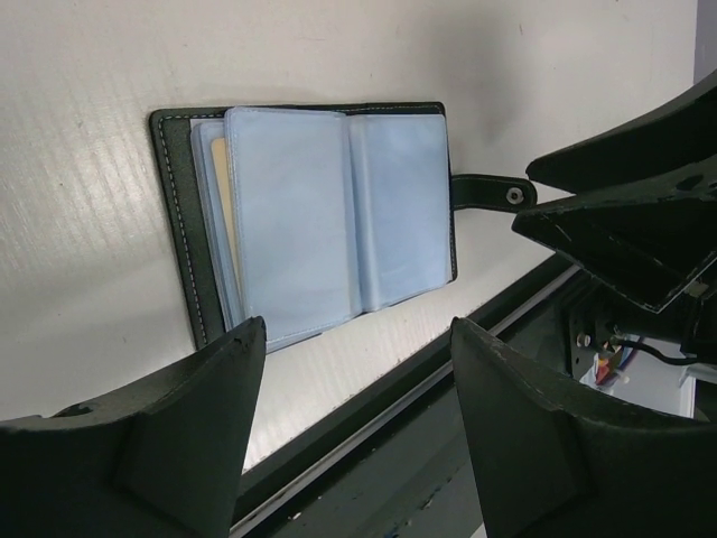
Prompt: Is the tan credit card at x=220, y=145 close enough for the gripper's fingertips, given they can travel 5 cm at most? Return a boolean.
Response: false

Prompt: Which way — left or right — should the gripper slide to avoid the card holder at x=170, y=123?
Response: right

